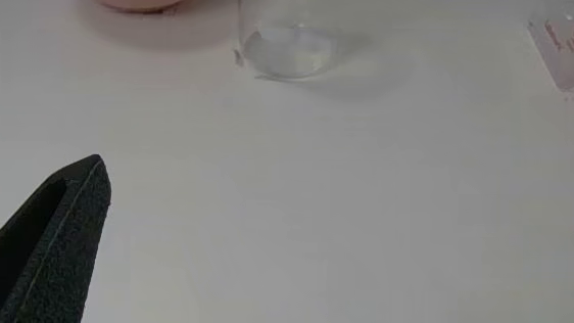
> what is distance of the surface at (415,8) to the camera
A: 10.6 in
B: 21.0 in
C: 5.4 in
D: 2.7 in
B
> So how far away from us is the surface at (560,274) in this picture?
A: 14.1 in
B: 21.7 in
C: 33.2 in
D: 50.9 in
A
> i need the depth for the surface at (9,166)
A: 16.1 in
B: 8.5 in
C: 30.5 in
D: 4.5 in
A
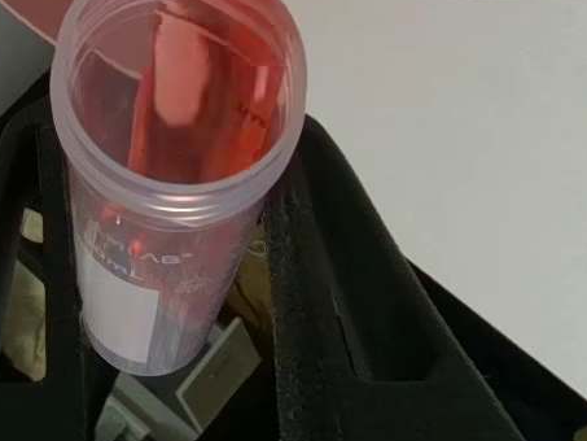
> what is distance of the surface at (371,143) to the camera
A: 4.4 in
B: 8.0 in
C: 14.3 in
C
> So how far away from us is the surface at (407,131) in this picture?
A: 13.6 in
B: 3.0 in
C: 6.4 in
A
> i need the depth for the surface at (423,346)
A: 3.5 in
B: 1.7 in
A
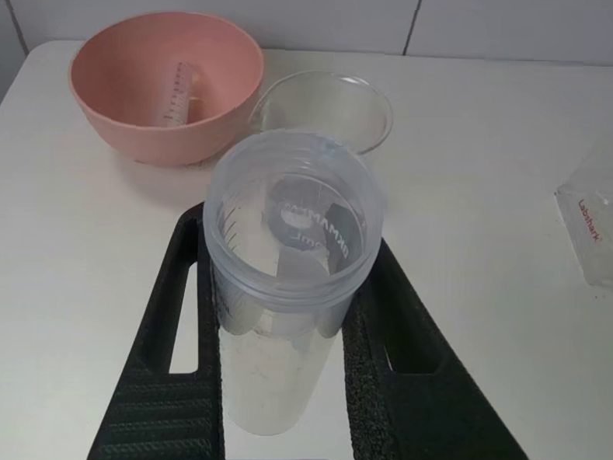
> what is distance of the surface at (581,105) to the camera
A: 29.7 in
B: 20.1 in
B
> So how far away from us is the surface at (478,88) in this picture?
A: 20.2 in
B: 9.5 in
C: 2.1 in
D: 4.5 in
A
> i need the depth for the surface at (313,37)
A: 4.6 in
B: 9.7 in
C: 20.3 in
C
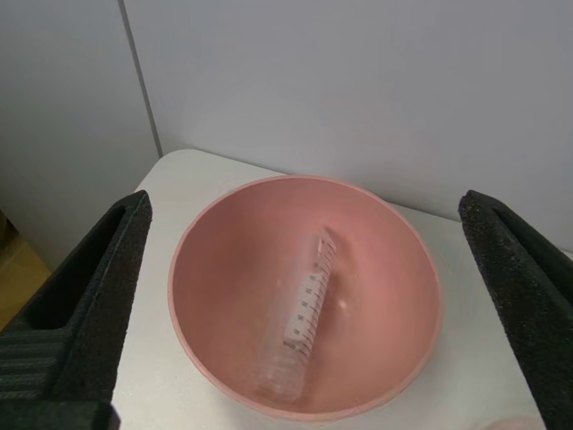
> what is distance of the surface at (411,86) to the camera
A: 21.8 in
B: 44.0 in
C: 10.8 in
C
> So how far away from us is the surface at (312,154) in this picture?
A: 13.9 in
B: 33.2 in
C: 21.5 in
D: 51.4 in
A
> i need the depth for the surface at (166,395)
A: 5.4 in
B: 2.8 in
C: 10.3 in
C
